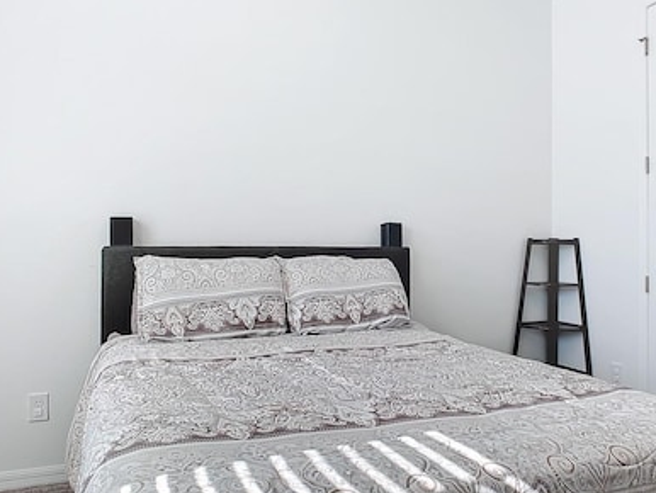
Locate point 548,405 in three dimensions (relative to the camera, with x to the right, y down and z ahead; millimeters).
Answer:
(533, 384, 1507)

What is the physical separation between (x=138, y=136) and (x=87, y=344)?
36.6 inches

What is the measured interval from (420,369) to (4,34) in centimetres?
220

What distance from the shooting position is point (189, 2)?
9.93 feet

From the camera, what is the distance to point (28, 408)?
278 cm

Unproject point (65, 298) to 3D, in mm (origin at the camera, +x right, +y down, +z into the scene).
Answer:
(-1103, 218, 2833)

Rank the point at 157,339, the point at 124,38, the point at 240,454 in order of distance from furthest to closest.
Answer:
the point at 124,38, the point at 157,339, the point at 240,454

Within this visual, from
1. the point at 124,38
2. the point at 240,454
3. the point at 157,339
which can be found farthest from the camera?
the point at 124,38

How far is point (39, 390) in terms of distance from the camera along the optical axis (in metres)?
2.80

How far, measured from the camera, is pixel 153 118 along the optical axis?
2.96 metres

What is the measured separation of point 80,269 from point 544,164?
2.62m

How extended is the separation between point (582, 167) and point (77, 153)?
8.70 ft

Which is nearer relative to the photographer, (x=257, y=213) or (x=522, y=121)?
(x=257, y=213)

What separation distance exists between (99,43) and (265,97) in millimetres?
759

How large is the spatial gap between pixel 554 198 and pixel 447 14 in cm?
127

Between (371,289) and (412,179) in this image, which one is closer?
(371,289)

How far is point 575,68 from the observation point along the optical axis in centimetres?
365

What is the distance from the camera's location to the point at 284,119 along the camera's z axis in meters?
3.18

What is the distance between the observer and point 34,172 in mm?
2795

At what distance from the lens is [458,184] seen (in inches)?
140

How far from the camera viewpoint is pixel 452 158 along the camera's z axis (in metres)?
3.54

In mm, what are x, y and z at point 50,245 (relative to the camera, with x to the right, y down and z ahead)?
(-1156, -5, 2808)

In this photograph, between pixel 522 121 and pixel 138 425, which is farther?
pixel 522 121
